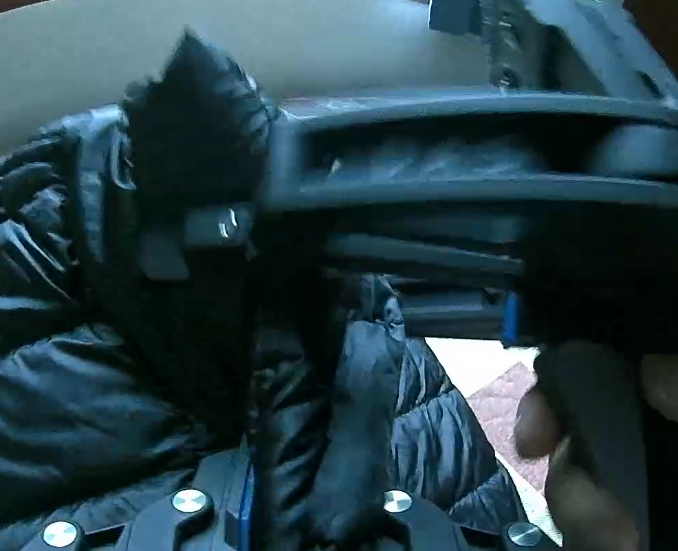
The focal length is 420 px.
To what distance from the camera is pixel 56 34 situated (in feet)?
1.556

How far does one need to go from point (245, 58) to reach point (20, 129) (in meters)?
0.419

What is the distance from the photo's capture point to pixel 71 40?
498mm

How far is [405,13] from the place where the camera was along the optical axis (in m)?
0.899

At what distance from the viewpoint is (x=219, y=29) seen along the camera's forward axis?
656 mm

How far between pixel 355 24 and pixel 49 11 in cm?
62.0

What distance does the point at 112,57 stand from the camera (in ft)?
1.839

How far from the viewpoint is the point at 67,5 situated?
0.461m

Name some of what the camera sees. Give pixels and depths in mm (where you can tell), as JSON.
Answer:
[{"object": "black puffer jacket", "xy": [40, 366]}, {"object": "white wall", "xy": [33, 55], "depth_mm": 467}]

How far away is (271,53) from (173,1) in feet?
0.748

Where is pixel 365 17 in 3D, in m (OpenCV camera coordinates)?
(0.074, -0.580, 0.838)

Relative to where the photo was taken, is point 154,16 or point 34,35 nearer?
point 34,35

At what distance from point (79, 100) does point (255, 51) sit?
1.104 feet

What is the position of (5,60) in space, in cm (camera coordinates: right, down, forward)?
(-48.3, -34.7, 43.7)

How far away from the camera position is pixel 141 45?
582 mm

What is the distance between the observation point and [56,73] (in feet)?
1.666
